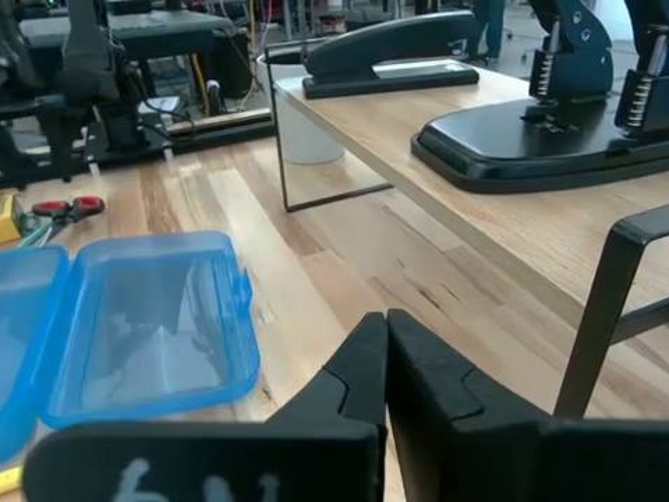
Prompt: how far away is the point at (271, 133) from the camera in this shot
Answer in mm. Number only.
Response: 790

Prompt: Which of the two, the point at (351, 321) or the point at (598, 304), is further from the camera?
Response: point at (351, 321)

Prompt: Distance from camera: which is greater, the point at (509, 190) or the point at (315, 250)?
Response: point at (315, 250)

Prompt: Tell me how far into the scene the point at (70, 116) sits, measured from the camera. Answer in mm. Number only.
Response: 457

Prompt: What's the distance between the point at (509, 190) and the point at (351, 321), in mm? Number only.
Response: 188

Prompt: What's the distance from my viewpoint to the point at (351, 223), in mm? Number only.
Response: 508

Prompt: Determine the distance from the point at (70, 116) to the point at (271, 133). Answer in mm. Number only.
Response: 374

